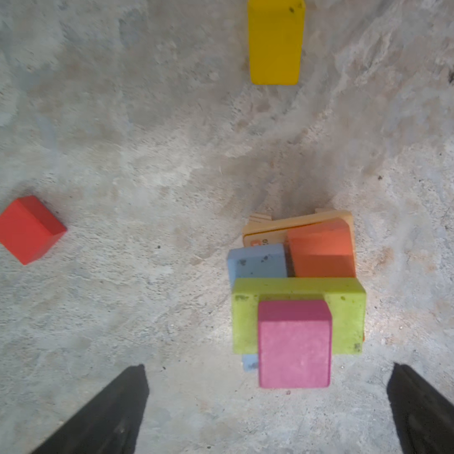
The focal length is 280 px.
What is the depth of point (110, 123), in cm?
18.0
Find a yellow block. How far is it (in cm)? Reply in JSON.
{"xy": [275, 24], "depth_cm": 14.7}
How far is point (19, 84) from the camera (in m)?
0.175
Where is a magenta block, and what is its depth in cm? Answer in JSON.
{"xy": [293, 343], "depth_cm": 11.4}
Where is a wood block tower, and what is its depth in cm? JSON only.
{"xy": [297, 290], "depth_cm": 12.8}
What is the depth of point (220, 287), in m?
0.204
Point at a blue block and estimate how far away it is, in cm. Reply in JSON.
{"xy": [257, 261], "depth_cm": 13.9}
